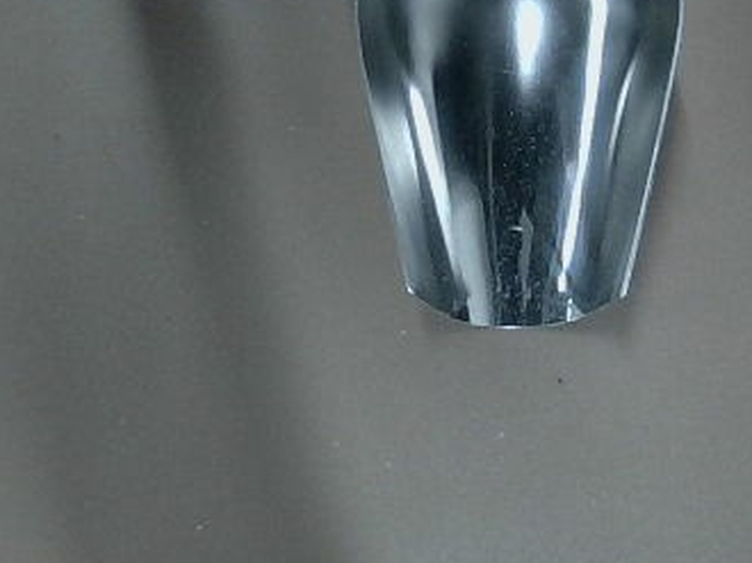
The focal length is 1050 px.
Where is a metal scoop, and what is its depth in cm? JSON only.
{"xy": [518, 90], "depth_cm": 31.4}
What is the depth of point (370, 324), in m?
0.353
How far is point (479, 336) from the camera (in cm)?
35.3
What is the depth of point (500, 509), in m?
0.355
